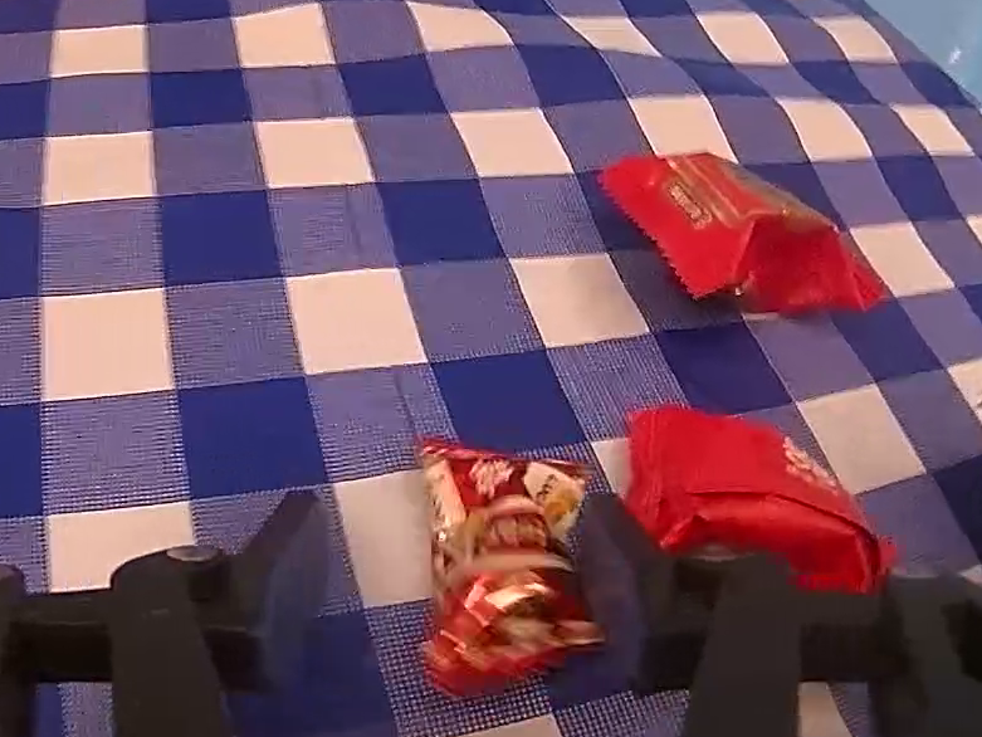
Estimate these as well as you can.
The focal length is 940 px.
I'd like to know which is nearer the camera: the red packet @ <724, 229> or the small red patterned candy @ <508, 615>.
the small red patterned candy

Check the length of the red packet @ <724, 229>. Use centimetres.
7.4 centimetres

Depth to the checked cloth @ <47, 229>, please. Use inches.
8.2 inches

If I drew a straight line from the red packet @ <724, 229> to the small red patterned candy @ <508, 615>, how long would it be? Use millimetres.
107 millimetres

